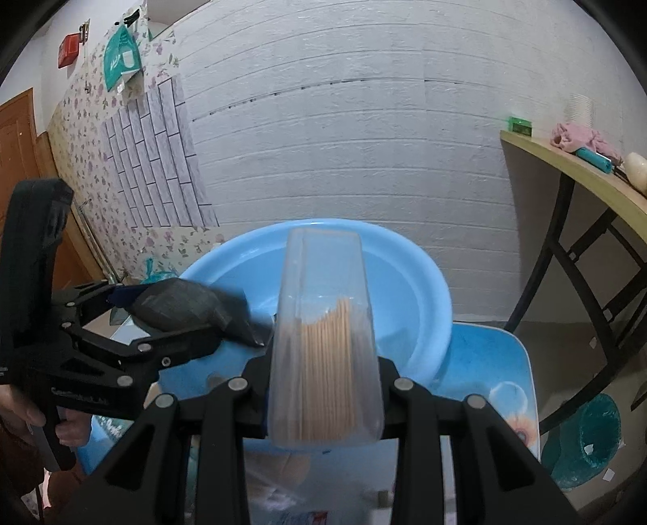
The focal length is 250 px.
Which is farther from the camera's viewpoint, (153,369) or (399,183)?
(399,183)

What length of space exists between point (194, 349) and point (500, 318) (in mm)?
987

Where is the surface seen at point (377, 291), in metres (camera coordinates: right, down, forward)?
(0.060, 0.021, 0.262)

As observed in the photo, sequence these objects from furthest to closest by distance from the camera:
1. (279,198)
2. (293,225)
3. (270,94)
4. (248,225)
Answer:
(248,225)
(279,198)
(270,94)
(293,225)

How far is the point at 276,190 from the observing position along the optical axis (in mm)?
702

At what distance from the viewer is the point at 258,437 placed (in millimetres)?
65

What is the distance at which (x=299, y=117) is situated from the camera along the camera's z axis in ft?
1.797

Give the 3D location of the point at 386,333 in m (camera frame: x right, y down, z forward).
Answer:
(0.067, 0.062, 0.240)

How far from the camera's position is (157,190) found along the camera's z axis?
0.818 metres

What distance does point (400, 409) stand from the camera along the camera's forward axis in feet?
0.229

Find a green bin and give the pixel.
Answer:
(586, 436)

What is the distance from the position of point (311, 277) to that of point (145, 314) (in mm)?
129

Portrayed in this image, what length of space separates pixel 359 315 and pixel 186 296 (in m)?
0.122

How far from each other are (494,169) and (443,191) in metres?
0.160

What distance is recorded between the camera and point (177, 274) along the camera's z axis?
3.708ft

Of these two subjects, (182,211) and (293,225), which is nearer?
(293,225)

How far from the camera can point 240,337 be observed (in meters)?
0.142

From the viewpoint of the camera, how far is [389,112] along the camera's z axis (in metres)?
0.484
